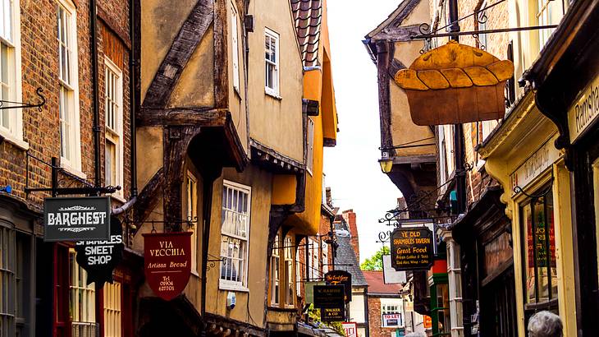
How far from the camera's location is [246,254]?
2225 centimetres

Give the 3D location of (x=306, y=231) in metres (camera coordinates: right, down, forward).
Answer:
(0.18, 1.61, 28.73)

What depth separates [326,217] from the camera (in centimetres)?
5047

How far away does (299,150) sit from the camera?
23.9 meters

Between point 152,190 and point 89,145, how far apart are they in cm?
269

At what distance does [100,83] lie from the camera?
13.9 m

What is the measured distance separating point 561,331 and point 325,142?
25.8 m

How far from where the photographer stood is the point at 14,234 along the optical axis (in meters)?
10.0

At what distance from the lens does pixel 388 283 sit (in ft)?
89.2

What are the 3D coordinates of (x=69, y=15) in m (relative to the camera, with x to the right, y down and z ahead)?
(-2.60, -1.73, 12.67)

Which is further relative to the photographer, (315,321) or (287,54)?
(315,321)

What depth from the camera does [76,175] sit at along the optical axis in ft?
40.2

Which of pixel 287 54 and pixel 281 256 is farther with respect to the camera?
pixel 281 256

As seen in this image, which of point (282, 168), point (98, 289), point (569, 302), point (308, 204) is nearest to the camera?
point (569, 302)

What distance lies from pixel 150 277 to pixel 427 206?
12635 mm

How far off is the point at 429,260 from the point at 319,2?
371 inches

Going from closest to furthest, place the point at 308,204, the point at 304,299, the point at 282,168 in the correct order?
the point at 282,168 < the point at 308,204 < the point at 304,299

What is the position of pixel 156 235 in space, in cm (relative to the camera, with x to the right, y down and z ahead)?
(-186, 87, 1455)

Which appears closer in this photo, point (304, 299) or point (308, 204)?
point (308, 204)

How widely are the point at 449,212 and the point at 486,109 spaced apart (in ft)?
28.6

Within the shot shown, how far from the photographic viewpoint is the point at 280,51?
23297mm

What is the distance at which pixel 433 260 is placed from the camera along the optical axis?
2117 centimetres

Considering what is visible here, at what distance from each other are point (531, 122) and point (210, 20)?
6.20 meters
